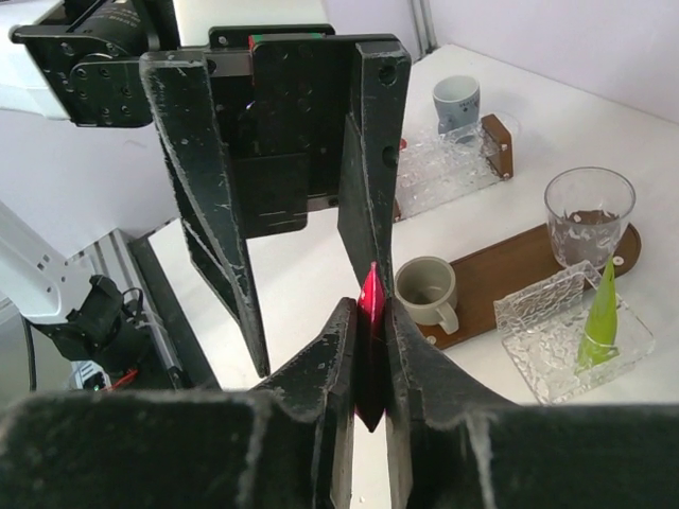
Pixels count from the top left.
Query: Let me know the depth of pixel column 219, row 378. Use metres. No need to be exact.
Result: 0.59 m
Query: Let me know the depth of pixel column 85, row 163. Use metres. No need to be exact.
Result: 0.79 m
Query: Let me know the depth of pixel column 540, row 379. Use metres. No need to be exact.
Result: 0.45 m
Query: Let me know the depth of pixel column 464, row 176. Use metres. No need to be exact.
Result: 0.65 m
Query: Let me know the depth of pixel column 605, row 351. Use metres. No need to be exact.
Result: 0.38 m
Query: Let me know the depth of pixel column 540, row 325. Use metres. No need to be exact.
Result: 0.48 m
